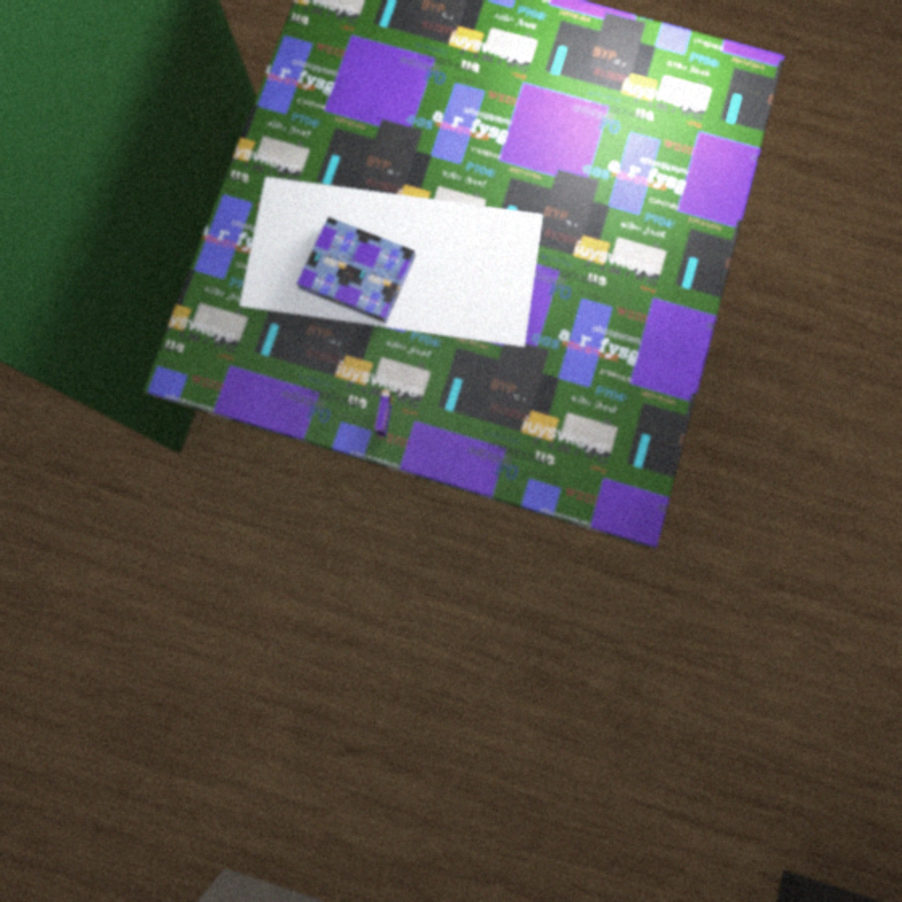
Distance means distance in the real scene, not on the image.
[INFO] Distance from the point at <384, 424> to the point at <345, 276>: 241 mm
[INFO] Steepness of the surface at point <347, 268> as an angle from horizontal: 0°
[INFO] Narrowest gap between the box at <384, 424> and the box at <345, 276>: 114 mm
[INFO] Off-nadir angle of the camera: 10°
